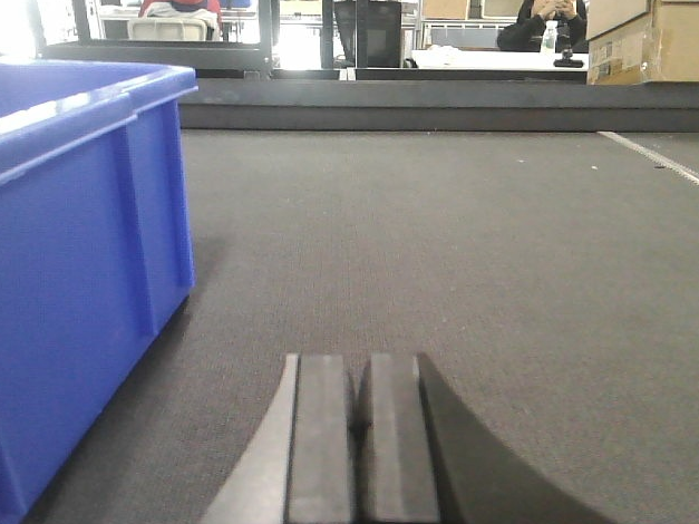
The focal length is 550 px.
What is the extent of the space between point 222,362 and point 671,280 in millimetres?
374

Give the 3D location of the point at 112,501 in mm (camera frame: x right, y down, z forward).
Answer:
(-113, 114, 269)

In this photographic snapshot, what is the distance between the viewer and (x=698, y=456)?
0.297m

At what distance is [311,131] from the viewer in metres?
0.926

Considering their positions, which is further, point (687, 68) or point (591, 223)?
point (687, 68)

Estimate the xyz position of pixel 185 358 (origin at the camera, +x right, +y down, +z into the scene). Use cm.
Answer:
(-10.7, 6.3, 36.6)

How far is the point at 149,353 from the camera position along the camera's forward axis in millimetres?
369

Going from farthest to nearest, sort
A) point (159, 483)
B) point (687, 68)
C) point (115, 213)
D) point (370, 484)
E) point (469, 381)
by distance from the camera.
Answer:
point (687, 68), point (469, 381), point (115, 213), point (159, 483), point (370, 484)

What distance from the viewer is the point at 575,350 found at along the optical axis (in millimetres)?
378

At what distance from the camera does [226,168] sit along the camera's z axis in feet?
2.408

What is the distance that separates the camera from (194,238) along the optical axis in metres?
0.536

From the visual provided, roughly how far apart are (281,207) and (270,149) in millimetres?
234

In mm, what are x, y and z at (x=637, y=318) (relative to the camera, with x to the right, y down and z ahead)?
(214, 42, 416)

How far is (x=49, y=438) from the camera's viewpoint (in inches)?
10.31

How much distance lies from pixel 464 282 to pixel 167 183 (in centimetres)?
24.7

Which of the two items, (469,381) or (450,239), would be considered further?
(450,239)

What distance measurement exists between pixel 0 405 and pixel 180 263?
19.1 cm

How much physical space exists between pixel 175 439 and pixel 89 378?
0.056m

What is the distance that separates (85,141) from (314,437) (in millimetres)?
206

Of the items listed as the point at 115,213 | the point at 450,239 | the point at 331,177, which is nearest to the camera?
the point at 115,213

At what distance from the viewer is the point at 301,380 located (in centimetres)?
10.2

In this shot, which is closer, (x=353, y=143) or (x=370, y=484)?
(x=370, y=484)

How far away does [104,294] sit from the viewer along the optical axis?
0.982 ft
